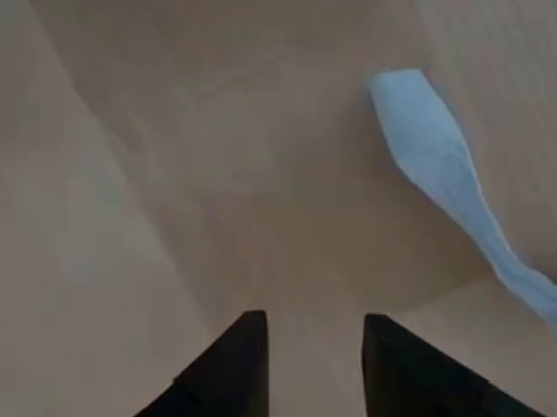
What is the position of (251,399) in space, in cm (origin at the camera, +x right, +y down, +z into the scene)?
(-0.4, 2.5, 6.9)

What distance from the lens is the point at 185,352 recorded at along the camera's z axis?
0.19 meters

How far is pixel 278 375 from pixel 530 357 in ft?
0.27

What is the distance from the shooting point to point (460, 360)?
172 millimetres

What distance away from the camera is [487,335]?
0.17m

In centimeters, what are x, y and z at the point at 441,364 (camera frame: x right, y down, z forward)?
(2.3, 2.2, 7.6)

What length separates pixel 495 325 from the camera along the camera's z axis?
17.0 cm

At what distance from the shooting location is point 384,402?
8.4cm

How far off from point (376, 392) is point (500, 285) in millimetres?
97

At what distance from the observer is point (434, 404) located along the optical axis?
0.07 meters

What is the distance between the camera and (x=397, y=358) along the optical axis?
0.08 m

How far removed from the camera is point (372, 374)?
91 millimetres
